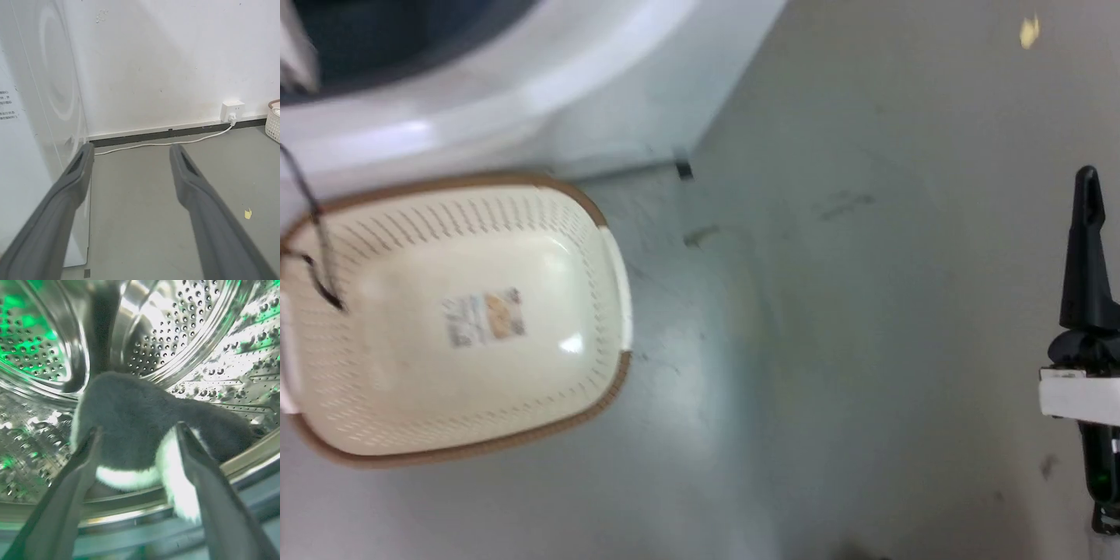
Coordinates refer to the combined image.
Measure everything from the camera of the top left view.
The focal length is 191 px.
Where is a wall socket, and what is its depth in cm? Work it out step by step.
Location: (231, 109)
Edges: (220, 112), (244, 110)
Size in the image = √((244 − 220)² + (112 − 110)²) = 24 px
Physical size ≈ 10.9 cm
Distance = focal length × physical size / size in the image = 191 × 10.9 / 24 = 86.7 cm
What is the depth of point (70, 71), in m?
0.612
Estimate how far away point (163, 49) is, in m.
0.732
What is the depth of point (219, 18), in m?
0.699
